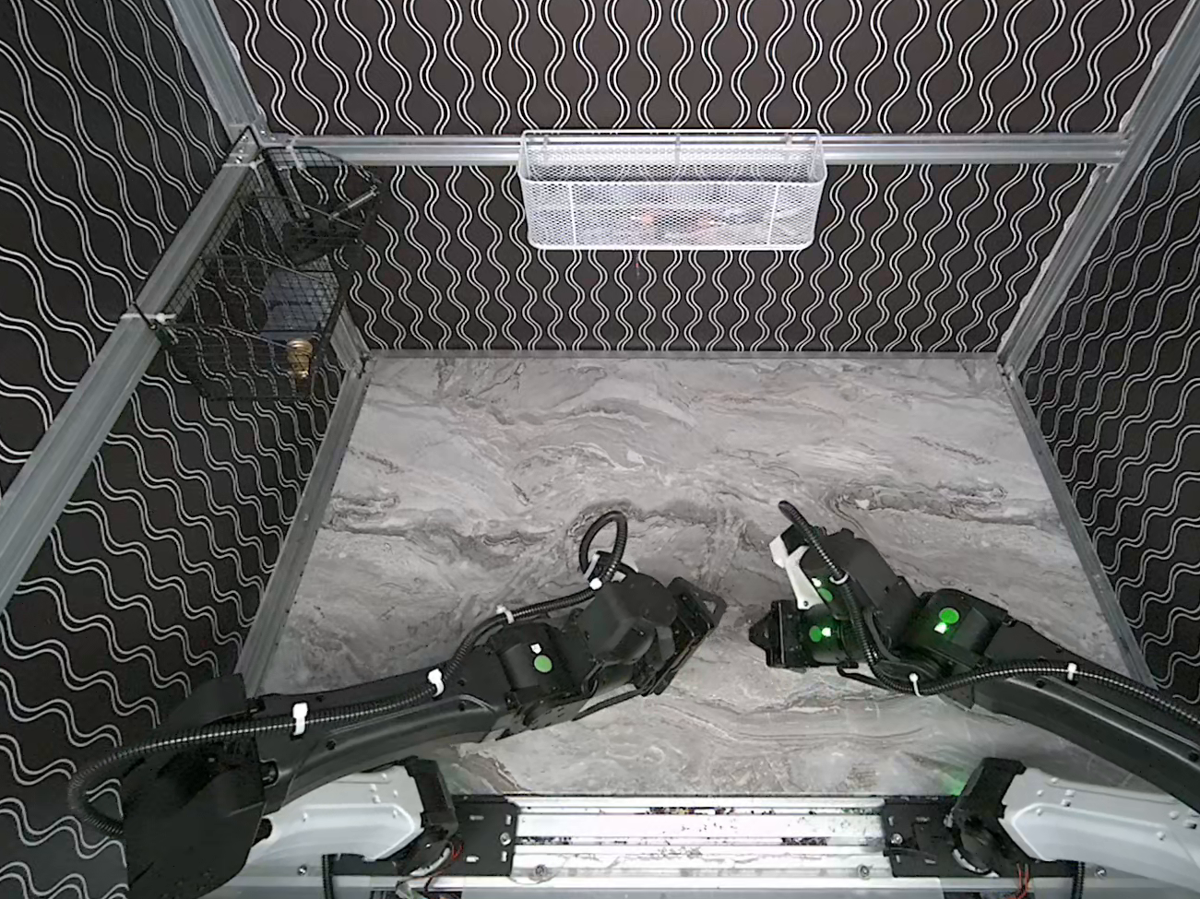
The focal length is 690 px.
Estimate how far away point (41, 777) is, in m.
0.621
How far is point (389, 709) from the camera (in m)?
0.486
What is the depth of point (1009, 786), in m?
0.652
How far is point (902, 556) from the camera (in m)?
0.978
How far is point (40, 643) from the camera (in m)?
0.620
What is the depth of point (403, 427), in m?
1.137
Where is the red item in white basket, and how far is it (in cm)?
(648, 218), 97.3 cm
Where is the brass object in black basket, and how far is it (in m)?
(295, 355), 0.828 m
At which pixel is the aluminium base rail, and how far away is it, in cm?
(608, 841), 76.8 cm
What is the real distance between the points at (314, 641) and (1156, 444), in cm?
113.7
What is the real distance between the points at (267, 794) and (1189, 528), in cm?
99.3
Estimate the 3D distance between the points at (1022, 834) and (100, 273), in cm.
102.1
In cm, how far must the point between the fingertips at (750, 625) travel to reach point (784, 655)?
11.1
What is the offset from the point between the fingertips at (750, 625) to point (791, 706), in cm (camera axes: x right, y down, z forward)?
6.1, 11.9, 6.3
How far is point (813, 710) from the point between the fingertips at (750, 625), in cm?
16.1
